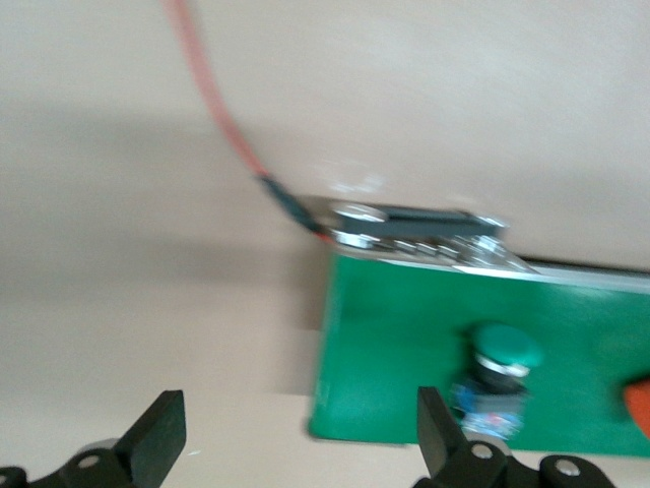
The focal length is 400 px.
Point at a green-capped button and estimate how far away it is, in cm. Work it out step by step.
Pixel: (502, 343)
Endpoints: (502, 363), (514, 327)
Size in the image = sqrt((514 - 502)^2 + (363 - 327)^2) = 38 px
Real size ≈ 2.7 cm
Depth = focal length * real size / size in the image = 400 * 2.7 / 38 = 28.4 cm
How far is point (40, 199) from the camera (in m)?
0.288
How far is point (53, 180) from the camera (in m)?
0.283
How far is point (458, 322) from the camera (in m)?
0.266
